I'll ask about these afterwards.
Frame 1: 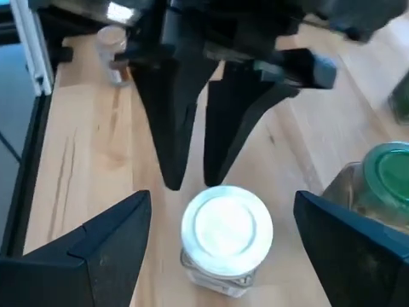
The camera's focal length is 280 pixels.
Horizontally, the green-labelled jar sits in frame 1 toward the right.
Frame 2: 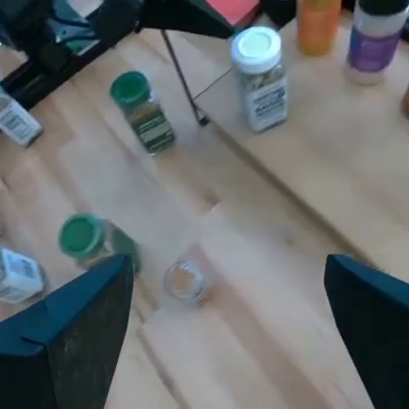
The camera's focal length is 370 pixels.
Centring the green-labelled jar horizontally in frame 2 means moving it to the right.
